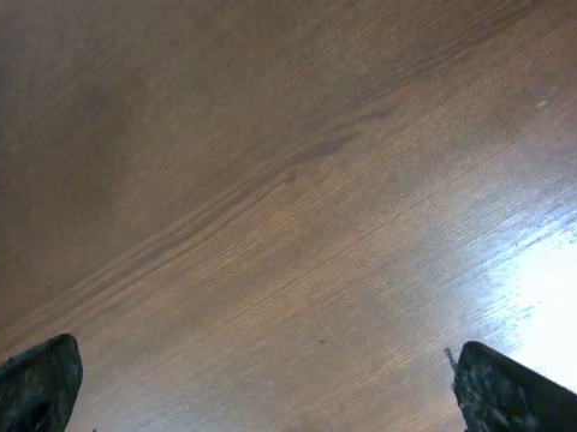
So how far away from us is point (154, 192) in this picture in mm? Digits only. 340
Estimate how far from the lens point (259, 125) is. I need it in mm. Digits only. 329
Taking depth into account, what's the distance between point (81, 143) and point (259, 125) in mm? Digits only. 162
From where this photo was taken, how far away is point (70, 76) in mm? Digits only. 338
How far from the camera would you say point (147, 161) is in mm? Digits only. 338
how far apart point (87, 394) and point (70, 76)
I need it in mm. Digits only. 295
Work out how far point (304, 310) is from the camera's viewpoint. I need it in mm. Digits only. 337
